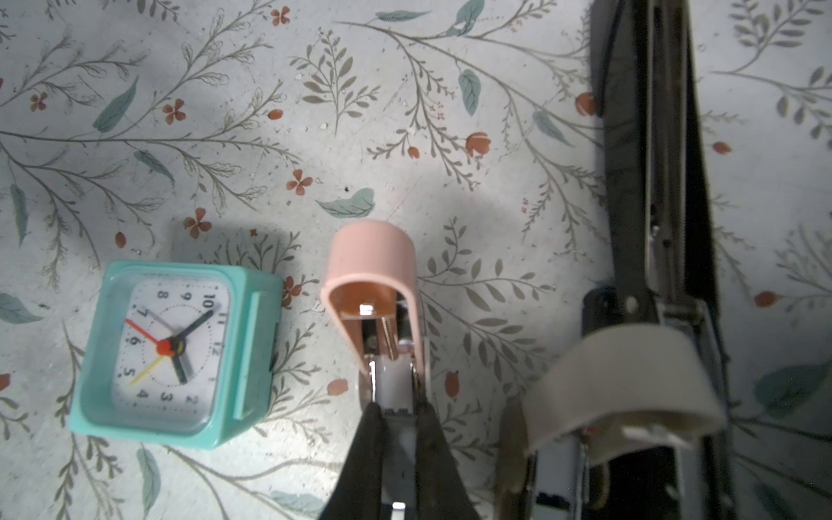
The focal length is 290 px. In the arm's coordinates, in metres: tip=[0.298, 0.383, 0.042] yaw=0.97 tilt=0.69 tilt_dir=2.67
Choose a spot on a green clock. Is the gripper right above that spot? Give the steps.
Green clock: at (171, 342)
Going straight down, the gripper lands at: (404, 396)
Offset right in the image ≈ -0.085 m
Offset up in the image ≈ 0.022 m
Image right, in the arm's axes = (cos(yaw), sin(yaw)) = (cos(0.97), sin(0.97)) = (0.565, 0.825)
Image up, in the arm's axes = (-sin(yaw), cos(yaw)) = (-0.825, 0.565)
Move = offset right · image right + offset up · image up = -0.085 · (0.565, 0.825) + 0.022 · (-0.825, 0.565) = (-0.066, -0.058) m
Target = tip + move = (0.298, 0.383) + (-0.066, -0.058) = (0.232, 0.325) m
Length of the move = √((-0.066)² + (-0.058)²) = 0.088 m
Lined up (within 0.02 m)? 0.088 ≥ 0.02, so no
